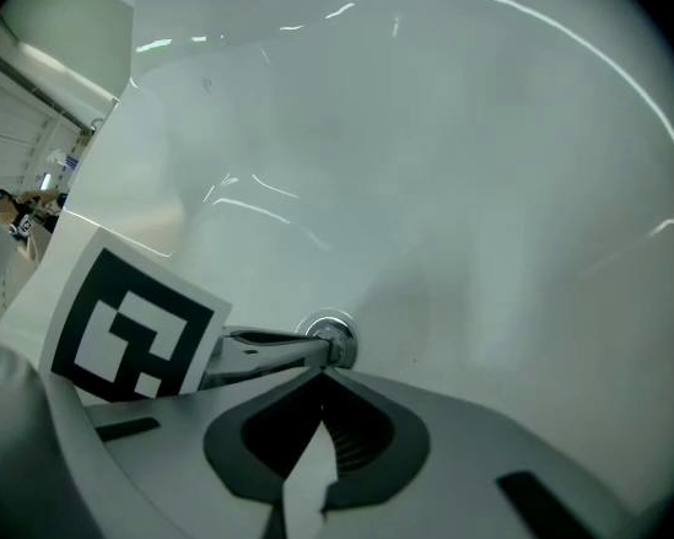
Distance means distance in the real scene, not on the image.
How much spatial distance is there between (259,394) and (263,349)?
0.042 metres

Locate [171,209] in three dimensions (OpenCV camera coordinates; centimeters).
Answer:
(-57.9, -22.3, 49.9)

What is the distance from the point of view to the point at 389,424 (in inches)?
2.10

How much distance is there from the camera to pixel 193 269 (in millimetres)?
406

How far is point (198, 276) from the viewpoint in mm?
384

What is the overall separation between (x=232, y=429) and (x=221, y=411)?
0.036 ft

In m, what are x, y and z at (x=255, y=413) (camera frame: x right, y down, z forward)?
(-0.029, 0.054, 0.054)

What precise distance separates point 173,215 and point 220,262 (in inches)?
15.91

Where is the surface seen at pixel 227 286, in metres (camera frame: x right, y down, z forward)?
(-0.208, 0.031, 0.317)

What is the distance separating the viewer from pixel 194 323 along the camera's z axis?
0.177ft

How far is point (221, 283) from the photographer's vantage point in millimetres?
330

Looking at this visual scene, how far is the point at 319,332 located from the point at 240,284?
0.185 m

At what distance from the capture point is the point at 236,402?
5.8cm

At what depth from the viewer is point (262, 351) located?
102 mm

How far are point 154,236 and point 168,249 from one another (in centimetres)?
8.2

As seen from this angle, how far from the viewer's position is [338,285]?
203 millimetres

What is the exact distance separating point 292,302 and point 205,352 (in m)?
0.181

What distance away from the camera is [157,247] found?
1.547 ft
